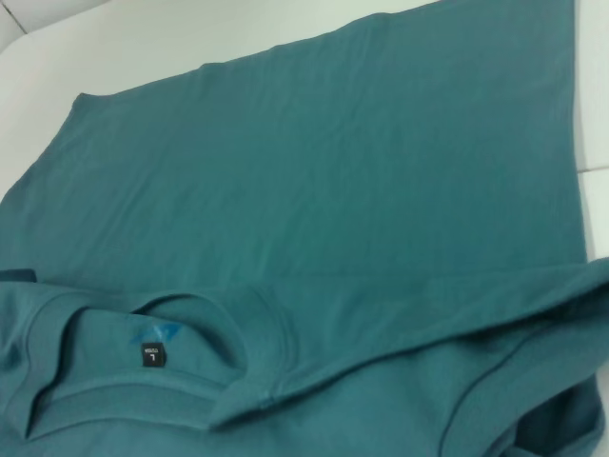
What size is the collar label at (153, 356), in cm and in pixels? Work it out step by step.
True size ≈ 1.5 cm
Edge pixels: (153, 343), (153, 367)
Size in the image = 367 - 343 = 24 px
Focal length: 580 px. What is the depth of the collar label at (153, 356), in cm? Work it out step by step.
Depth = focal length × true size / size in the image = 580 × 1.5 / 24 = 36.2 cm
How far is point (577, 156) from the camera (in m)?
0.343
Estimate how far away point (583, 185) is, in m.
0.328
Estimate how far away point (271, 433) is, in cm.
29.5
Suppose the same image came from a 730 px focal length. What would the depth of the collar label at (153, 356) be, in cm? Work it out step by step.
Depth = focal length × true size / size in the image = 730 × 1.5 / 24 = 45.6 cm
